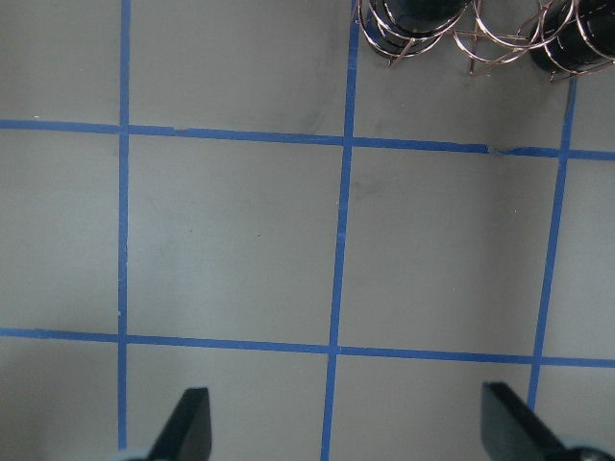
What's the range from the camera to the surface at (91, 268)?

Approximately 0.504 m.

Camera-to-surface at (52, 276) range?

Looks like 0.506 m.

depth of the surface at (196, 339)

That's 0.516 m.

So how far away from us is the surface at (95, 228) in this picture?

Looks like 0.498 m.

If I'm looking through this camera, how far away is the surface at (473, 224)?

Estimated at 0.496 m.

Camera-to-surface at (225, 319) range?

The depth is 0.512 m.

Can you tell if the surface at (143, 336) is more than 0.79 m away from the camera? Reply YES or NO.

NO.

